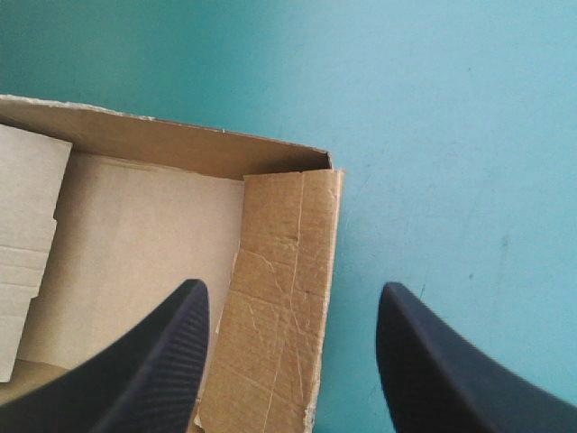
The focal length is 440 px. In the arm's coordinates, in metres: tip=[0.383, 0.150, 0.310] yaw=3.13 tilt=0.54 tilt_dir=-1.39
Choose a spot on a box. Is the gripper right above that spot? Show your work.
Box: pixel (165, 203)
Where the gripper would land: (321, 286)
Error right in the picture ≈ -0.124 m
Error up in the picture ≈ 0.064 m
Picture right, in the arm's axes = (cos(yaw), sin(yaw)) = (cos(3.13), sin(3.13)) = (-1.000, 0.012)
Picture up, in the arm's axes = (-sin(yaw), cos(yaw)) = (-0.012, -1.000)
Move = error right × picture right + error up × picture up = -0.124 × (-1.000, 0.012) + 0.064 × (-0.012, -1.000) = (0.123, -0.065) m
Target = tip + move = (0.383, 0.150) + (0.123, -0.065) = (0.506, 0.085) m
Distance to move = √(0.123² + (-0.065)²) = 0.139 m
Lined up (within 0.02 m)? 0.139 ≥ 0.02, so no
